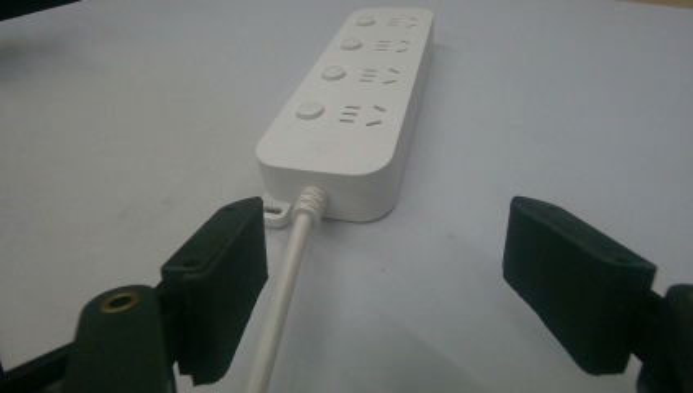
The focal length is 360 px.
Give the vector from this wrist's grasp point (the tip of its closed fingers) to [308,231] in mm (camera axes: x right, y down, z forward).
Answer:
(-24, 8, 34)

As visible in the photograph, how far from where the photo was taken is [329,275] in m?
0.153

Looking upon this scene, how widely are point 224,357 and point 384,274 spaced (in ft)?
0.294

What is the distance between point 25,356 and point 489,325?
0.178 metres

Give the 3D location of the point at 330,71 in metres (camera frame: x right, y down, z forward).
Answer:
(-0.009, -0.075, 0.213)

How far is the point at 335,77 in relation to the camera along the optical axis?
8.21 inches

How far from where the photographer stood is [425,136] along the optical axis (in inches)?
8.51

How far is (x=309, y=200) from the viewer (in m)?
0.155

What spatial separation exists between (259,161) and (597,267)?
0.444 ft

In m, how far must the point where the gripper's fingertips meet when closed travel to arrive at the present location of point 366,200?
0.050

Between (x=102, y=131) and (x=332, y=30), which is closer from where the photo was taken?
(x=102, y=131)

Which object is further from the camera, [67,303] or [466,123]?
[466,123]

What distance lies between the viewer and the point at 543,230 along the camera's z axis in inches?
3.22

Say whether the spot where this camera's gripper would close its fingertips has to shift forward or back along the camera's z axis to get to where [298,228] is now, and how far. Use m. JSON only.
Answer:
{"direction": "forward", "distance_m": 0.033}

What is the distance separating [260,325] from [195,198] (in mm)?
88

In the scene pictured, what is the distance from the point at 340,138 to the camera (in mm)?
168

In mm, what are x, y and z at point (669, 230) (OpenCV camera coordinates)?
(143, 15, 156)

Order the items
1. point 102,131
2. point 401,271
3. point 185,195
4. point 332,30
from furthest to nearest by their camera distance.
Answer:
point 332,30, point 102,131, point 185,195, point 401,271

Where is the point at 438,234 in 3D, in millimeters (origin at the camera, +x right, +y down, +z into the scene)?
(43, 18, 163)

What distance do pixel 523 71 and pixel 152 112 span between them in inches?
10.98

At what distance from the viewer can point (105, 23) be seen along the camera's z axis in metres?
0.431

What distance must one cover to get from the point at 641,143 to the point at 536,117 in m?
0.055

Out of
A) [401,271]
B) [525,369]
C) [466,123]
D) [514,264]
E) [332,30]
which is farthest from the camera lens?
[332,30]

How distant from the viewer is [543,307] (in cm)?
8.3

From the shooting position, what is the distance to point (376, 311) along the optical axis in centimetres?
14.0

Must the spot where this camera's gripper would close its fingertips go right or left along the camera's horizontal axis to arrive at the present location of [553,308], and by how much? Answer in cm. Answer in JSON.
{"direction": "right", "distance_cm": 3.8}

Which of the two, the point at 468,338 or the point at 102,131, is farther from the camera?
the point at 102,131
